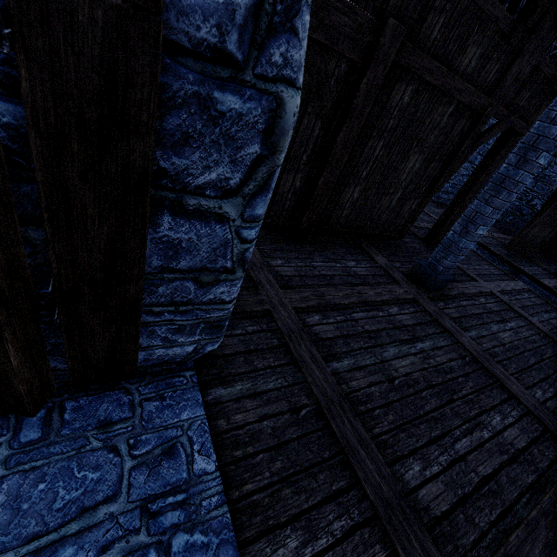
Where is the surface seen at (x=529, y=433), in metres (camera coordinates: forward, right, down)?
(3.32, 2.99, 1.85)

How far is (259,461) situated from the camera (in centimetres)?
211

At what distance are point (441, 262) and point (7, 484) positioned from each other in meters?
5.99

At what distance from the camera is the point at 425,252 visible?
283 inches

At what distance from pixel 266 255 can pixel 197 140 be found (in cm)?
320

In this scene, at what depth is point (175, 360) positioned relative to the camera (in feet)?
7.60

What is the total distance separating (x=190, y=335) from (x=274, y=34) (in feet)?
6.23

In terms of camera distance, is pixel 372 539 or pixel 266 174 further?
pixel 372 539

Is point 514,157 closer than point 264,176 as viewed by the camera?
No

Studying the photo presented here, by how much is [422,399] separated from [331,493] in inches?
64.9

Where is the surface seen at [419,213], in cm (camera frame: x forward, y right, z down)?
(640, 323, -149)

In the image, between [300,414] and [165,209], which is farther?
[300,414]

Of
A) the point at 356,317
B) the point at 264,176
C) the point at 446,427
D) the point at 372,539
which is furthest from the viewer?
the point at 356,317

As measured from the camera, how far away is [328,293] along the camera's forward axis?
13.6ft

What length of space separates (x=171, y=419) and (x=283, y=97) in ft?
7.32

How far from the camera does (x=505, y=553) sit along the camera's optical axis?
2.16 metres

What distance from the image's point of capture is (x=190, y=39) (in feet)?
3.43

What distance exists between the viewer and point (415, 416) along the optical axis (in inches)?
116

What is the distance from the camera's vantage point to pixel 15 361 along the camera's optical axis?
140 centimetres

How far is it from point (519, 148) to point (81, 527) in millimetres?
6329

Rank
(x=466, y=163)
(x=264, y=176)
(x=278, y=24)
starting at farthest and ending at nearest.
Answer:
(x=466, y=163) → (x=264, y=176) → (x=278, y=24)

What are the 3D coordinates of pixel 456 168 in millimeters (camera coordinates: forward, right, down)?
(5848, 3737, -2312)

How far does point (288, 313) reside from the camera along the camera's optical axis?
3492mm
